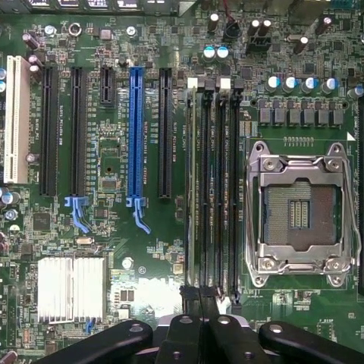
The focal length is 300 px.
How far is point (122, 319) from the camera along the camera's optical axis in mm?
211

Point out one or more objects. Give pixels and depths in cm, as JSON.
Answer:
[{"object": "motherboard silkscreen", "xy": [149, 164], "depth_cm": 21.6}, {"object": "ram", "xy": [191, 182], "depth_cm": 21.4}]

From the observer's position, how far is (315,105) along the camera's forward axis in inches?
8.53

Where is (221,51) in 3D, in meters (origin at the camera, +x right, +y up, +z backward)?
(0.027, 0.091, -0.210)

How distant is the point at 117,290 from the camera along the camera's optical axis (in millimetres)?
212

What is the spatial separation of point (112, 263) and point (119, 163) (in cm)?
7.2

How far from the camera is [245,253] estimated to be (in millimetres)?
212

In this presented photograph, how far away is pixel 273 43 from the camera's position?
0.219 meters

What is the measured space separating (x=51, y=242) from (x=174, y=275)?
3.60 inches

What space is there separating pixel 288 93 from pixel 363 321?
0.175 m

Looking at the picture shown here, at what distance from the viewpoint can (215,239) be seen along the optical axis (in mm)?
212

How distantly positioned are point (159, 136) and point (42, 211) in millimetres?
100

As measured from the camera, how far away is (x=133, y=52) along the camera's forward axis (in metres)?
0.219

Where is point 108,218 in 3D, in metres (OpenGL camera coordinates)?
(-0.052, -0.026, -0.214)

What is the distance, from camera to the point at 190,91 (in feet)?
0.663
